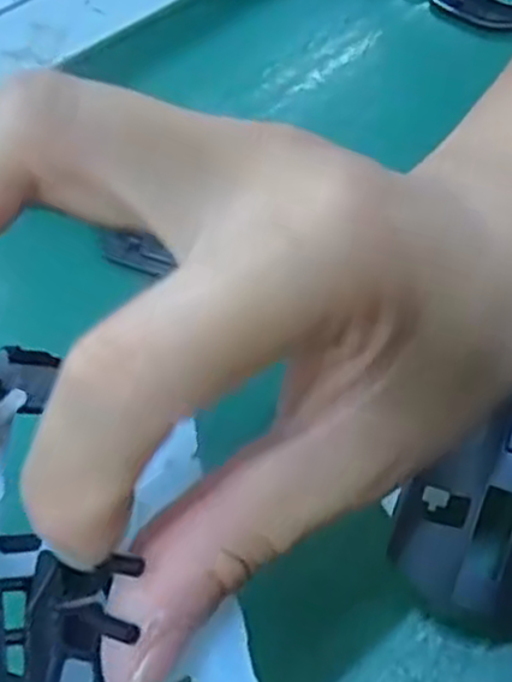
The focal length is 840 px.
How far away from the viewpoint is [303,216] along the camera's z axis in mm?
130

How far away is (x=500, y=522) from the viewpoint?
23.4cm

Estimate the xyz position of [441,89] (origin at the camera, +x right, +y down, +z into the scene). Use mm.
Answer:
(91, -122, 393)

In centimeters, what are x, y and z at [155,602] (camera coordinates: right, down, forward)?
(-1.5, 4.1, 14.4)

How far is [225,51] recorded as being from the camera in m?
0.408

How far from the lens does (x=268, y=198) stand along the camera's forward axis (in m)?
0.133

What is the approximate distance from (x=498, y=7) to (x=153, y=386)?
34.2cm

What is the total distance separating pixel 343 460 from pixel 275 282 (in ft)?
0.142

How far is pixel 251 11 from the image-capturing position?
414mm

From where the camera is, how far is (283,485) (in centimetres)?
15.3

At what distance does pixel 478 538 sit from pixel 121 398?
0.148 metres

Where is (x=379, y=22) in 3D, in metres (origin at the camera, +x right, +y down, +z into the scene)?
(0.062, -0.160, 0.403)

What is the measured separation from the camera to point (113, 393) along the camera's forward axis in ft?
0.389

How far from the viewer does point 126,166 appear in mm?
128

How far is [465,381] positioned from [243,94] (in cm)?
28.7

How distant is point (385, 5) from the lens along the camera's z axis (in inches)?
15.96
